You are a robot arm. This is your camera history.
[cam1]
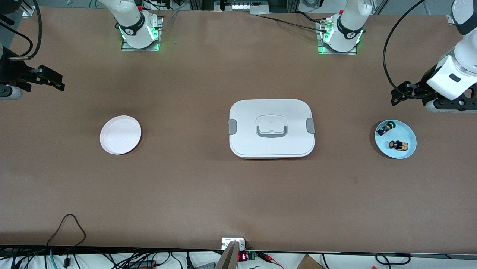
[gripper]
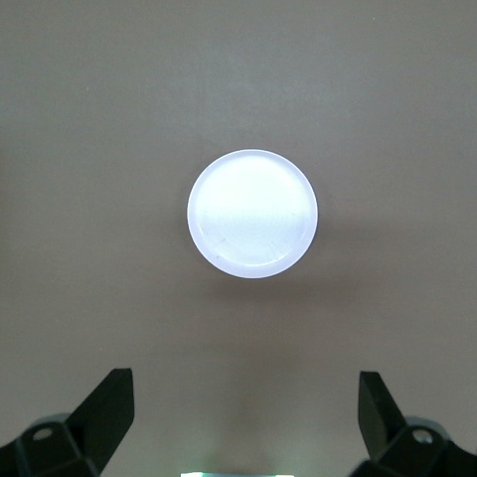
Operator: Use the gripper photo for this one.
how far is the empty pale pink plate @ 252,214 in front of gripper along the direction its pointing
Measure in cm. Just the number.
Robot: 39.7
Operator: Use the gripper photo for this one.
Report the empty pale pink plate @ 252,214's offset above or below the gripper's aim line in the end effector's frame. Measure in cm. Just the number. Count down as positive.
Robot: -5.1
